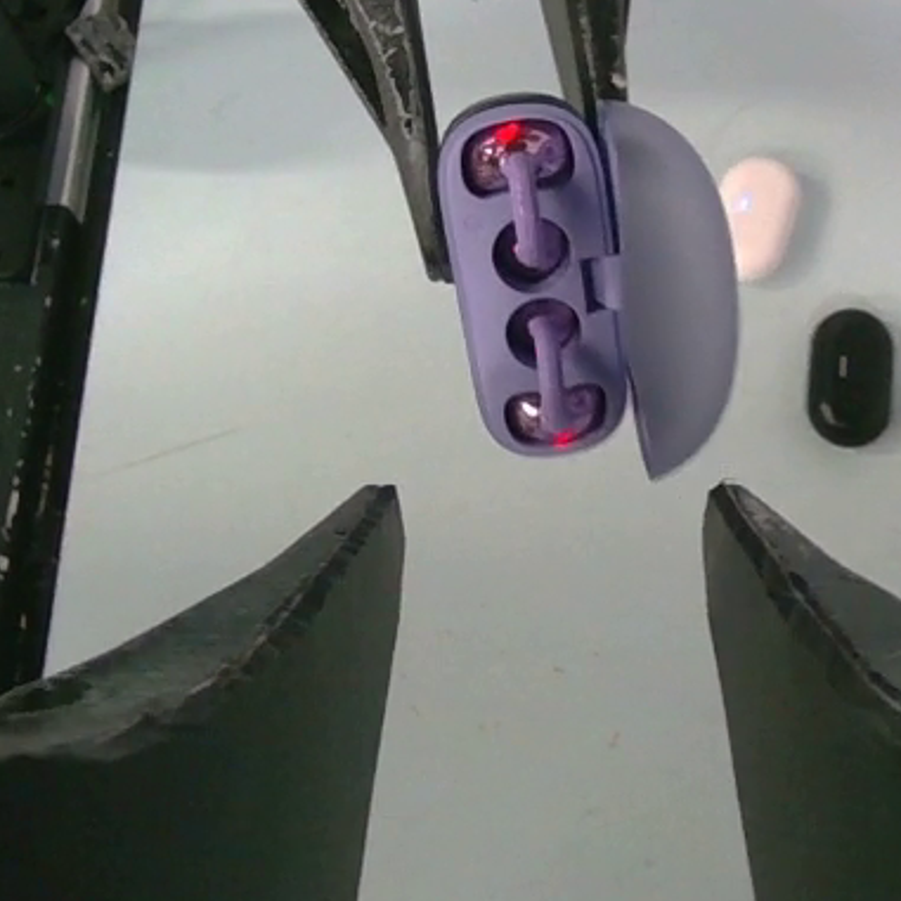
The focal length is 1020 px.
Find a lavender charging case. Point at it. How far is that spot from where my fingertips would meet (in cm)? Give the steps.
Where the fingertips would meet: at (553, 507), depth ≈ 14.9 cm
Lavender charging case: at (642, 277), depth ≈ 16.5 cm
Ahead = object depth - fingertip depth = 16.5 - 14.9 = 1.6 cm
Right of the fingertips ≈ 1.4 cm
Down from the fingertips ≈ -3.5 cm
Distance = √(ahead² + right² + down²) = √(1.6² + 1.4² + (-3.5)²) = 4.1 cm
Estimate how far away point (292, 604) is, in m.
0.10
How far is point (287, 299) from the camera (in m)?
0.49
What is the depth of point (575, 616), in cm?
44.9
